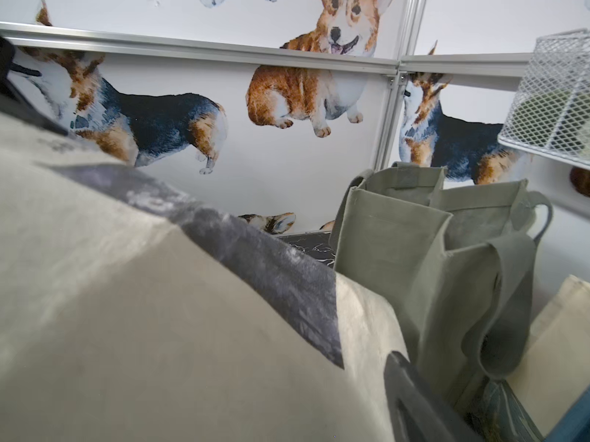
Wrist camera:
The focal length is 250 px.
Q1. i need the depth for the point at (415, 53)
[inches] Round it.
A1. approx. 23 inches

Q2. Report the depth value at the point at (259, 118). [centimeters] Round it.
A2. approx. 60 centimeters

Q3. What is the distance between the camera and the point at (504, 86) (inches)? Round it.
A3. approx. 16 inches

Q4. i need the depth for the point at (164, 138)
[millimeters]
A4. approx. 573 millimeters

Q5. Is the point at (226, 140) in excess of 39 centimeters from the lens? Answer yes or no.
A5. yes

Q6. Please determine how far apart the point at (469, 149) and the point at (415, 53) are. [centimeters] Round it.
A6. approx. 27 centimeters

